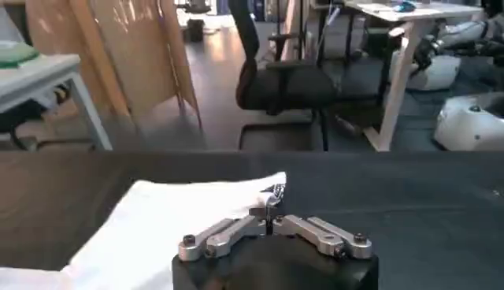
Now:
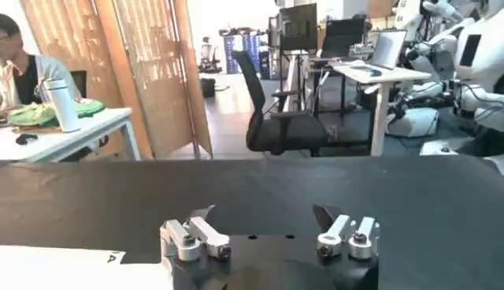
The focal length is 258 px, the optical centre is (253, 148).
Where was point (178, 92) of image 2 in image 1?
[155, 36]
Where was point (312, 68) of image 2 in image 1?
[318, 3]
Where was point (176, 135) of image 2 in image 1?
[155, 87]
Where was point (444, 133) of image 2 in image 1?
[462, 86]
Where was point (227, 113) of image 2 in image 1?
[217, 62]
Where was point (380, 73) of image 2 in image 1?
[413, 8]
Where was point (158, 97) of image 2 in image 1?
[130, 41]
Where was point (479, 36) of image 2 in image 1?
out of view
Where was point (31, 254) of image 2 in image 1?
out of view
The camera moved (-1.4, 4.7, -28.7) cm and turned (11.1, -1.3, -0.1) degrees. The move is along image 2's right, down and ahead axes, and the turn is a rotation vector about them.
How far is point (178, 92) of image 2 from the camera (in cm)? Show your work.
Match in image 1: (155, 36)
Lens distortion: small
With the camera's turn undone = (155, 36) rotated by (-11.1, 1.3, 0.1) degrees = (167, 92)
Shift in x = 167 - 178 = -11 px
Pixels from centre = 167 - 253 = -86 px
Depth = (focal length × move right - pixels from centre × move ahead) / shift = (258 × (-1.4) - (-86) × (-28.7)) / (-11) = (-361.2 - 2468.2) / (-11) = -2829.4 / (-11) = 257.2 cm
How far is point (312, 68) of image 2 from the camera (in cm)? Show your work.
Match in image 1: (318, 3)
Lens distortion: small
With the camera's turn undone = (318, 3) rotated by (-11.1, 1.3, 0.1) degrees = (319, 62)
Shift in x = 319 - 312 = 7 px, too small to triangulate
Depth by eye ≈ 240.8 cm
